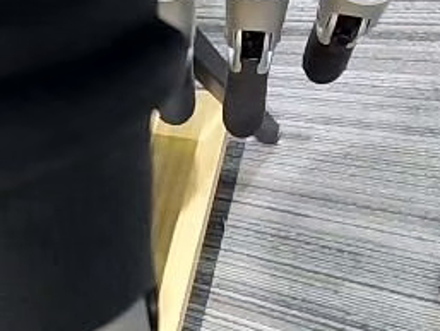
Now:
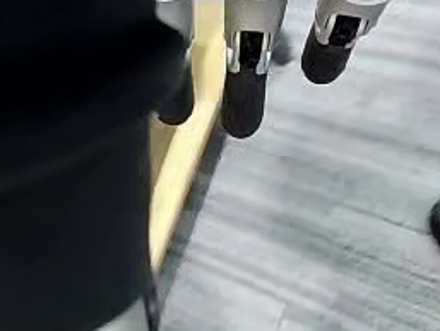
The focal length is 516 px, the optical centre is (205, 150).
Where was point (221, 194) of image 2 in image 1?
[227, 282]
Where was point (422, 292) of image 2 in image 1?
out of view
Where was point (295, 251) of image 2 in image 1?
out of view
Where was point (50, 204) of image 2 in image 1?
on the gripper
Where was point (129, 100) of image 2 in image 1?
on the gripper
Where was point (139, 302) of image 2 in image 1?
on the gripper
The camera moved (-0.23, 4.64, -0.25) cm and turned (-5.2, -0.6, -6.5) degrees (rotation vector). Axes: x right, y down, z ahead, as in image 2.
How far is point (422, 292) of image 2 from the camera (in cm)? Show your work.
In image 1: out of view, so can't triangulate
Estimated depth ≈ 51.5 cm
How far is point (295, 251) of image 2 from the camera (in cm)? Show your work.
In image 1: out of view, so can't triangulate
Estimated depth ≈ 56.8 cm
